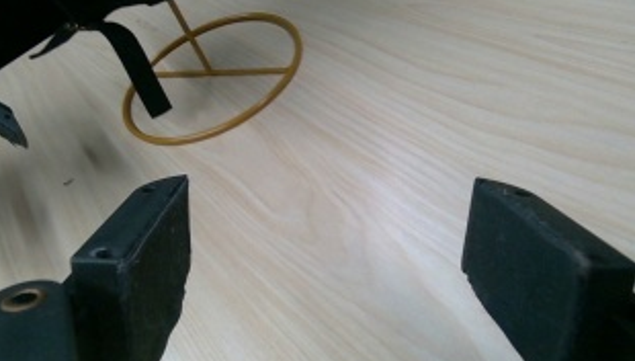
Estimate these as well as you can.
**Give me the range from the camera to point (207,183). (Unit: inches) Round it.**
Approximately 11in.

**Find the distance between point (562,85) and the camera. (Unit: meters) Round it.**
0.25m or so.

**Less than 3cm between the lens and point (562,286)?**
no

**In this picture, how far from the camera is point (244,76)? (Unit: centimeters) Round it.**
Point (244,76) sits about 35cm away.

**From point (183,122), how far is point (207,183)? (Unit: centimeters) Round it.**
~8cm

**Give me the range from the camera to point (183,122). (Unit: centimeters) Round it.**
Close to 33cm.

